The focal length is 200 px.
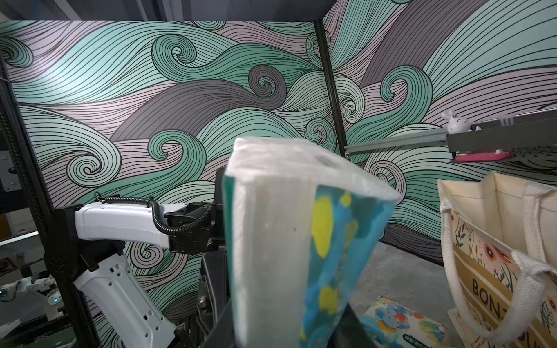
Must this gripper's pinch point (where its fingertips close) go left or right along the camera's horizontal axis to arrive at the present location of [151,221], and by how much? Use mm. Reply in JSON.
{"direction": "left", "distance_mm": 203}

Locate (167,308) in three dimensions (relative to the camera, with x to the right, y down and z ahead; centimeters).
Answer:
(-38.7, 42.1, 64.7)

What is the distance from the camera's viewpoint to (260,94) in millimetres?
784

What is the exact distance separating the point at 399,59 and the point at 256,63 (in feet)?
1.662

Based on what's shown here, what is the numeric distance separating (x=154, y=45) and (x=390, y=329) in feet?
3.197

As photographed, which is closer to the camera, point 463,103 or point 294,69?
point 463,103

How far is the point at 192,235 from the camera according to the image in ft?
0.927

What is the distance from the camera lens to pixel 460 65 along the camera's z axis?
49.3cm

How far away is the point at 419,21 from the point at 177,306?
1.111 meters

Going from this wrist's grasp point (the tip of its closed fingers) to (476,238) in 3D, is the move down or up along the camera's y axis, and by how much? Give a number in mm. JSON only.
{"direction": "down", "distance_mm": 31}

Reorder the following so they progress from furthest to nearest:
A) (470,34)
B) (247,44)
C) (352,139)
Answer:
(352,139) → (247,44) → (470,34)

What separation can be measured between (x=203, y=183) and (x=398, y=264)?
2.396ft

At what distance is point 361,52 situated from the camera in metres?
0.741

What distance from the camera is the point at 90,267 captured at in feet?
1.083

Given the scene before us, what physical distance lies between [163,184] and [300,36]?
77.7 cm

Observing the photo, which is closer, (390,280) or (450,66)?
(450,66)

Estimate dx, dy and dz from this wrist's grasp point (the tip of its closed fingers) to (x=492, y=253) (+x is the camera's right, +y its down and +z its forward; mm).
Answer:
(241, 37, 131)

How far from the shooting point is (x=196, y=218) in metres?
0.283

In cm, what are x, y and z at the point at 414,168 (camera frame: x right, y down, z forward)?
(43.6, -1.1, 65.6)

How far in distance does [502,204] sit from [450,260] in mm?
174

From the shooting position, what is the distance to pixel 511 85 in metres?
0.424

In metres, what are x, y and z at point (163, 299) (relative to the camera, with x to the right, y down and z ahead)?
(-0.397, 0.390, 0.642)

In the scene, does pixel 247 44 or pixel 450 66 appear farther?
pixel 247 44

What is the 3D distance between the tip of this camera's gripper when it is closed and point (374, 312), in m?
0.478

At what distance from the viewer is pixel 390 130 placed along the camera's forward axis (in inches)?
27.51

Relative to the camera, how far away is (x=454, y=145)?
16.18 inches

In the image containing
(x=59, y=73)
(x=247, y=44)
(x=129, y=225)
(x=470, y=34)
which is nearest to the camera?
(x=129, y=225)
